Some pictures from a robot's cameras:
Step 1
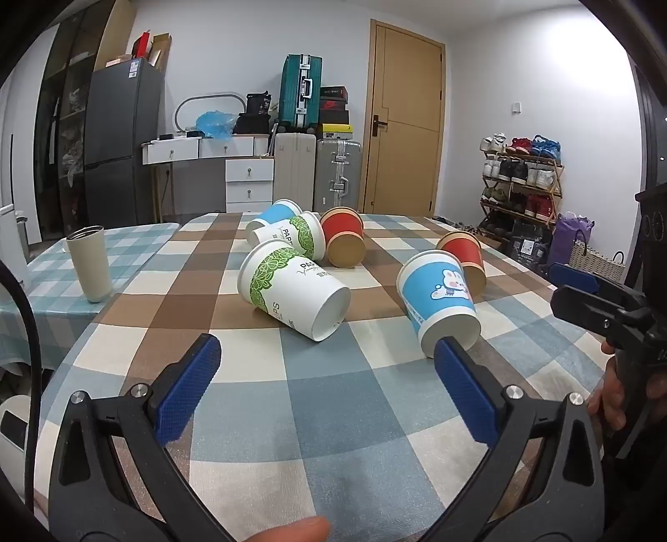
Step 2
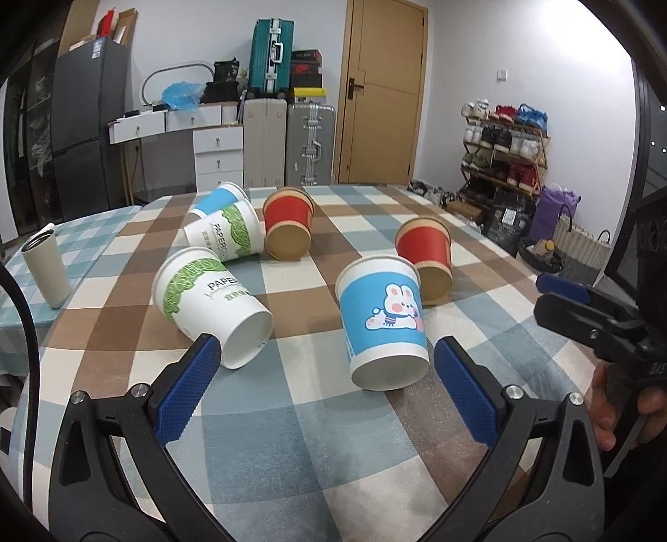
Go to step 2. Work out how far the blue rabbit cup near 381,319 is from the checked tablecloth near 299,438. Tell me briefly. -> roughly 104 mm
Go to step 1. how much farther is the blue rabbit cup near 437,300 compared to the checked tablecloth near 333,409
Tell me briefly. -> By about 38 mm.
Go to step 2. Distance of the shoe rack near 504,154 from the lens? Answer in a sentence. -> The depth is 1606 mm.
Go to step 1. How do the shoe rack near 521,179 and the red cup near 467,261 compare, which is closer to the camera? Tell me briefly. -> The red cup.
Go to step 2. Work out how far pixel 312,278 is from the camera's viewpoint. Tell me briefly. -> Close to 320 mm.
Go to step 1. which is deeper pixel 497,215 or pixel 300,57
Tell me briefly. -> Pixel 497,215, by depth.
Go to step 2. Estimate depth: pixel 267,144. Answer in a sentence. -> It's roughly 1638 mm from the lens.
